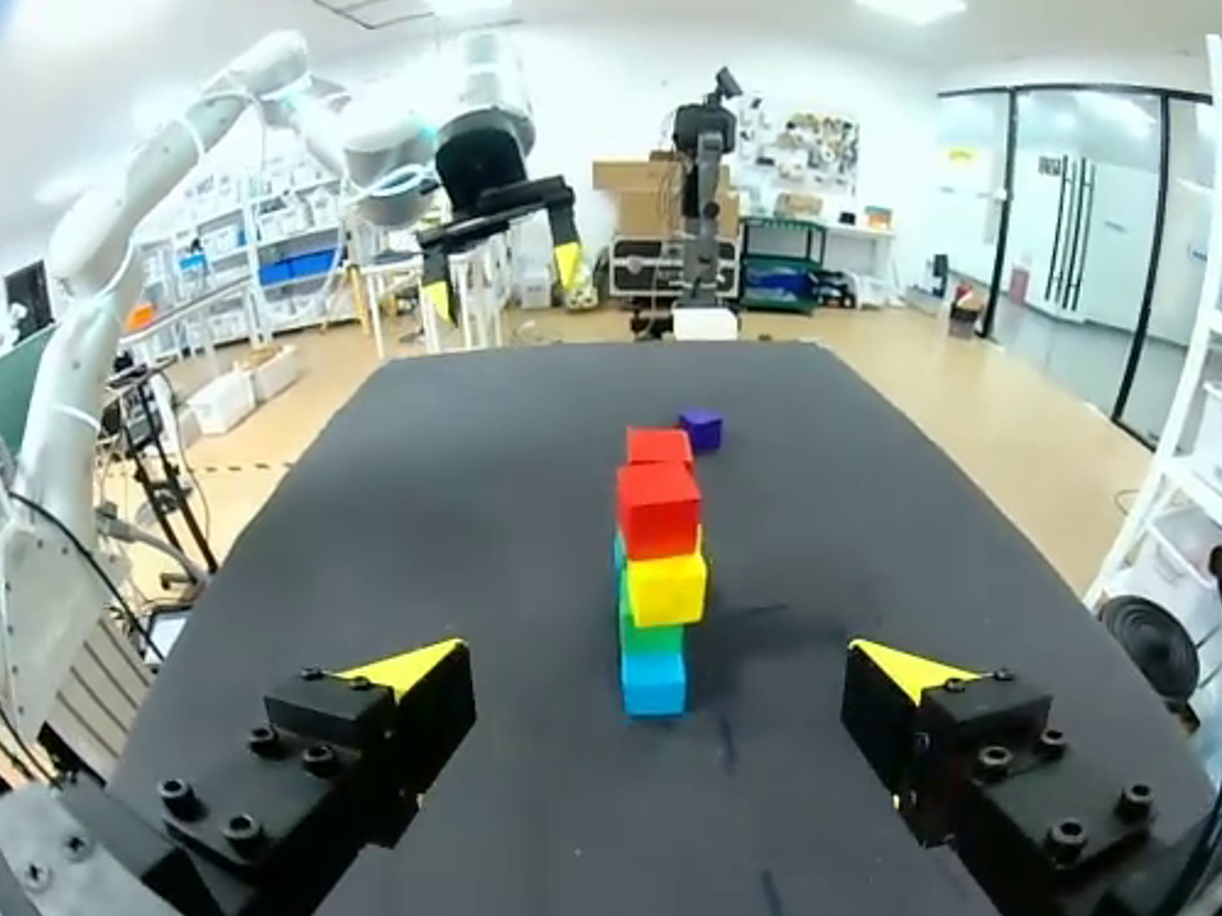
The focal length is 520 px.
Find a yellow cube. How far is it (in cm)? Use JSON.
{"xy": [664, 584], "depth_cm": 21.4}
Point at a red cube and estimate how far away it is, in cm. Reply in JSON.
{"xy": [657, 495], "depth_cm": 20.9}
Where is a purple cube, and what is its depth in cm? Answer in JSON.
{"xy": [701, 424], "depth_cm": 46.6}
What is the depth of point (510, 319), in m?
3.564
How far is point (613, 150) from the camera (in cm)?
358.5
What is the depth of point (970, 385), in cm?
285.6
